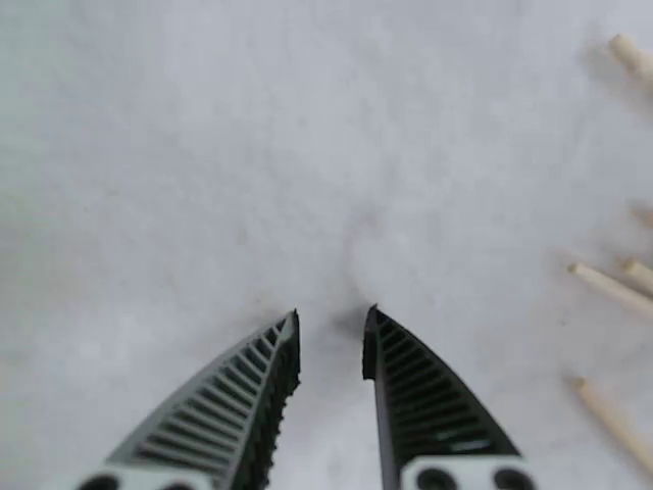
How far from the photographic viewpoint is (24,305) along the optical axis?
13.1 centimetres

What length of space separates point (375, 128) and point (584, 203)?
5.7 centimetres

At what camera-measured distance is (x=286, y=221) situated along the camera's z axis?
123 mm

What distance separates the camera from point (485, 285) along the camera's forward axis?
0.124 metres

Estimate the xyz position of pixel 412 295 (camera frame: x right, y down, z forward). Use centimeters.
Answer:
(2.4, 1.3, 12.6)

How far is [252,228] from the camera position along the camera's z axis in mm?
124

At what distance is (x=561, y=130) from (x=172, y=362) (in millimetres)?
123

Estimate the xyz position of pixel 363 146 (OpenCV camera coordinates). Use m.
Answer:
(0.010, -0.027, 0.122)

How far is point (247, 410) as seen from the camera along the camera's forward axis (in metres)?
0.103

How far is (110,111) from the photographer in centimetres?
13.1

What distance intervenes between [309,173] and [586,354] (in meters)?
0.092

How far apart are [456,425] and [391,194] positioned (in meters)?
0.063

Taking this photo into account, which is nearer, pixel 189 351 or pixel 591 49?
pixel 591 49

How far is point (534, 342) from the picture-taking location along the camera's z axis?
0.424ft

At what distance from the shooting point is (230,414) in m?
0.102

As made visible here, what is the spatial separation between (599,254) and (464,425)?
61mm

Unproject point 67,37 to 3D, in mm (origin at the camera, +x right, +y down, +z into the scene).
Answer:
(-65, -53, 116)

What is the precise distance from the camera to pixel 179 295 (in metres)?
0.129

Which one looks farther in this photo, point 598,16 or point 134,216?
point 134,216

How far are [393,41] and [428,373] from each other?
3.18 inches

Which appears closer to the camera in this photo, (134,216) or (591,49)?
(591,49)
